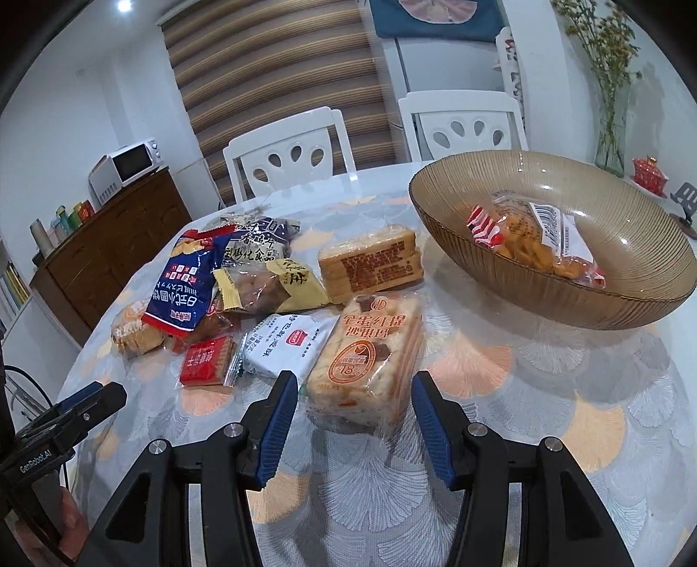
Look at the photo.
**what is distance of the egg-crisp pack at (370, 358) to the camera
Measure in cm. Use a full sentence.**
In camera coordinates, the egg-crisp pack at (370, 358) has a depth of 13.1 cm.

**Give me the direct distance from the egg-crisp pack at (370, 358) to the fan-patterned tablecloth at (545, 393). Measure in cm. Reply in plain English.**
Straight-line distance, the egg-crisp pack at (370, 358) to the fan-patterned tablecloth at (545, 393): 10.6 cm.

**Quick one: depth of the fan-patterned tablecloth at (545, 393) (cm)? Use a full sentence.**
The fan-patterned tablecloth at (545, 393) appears at a camera distance of 11.9 cm.

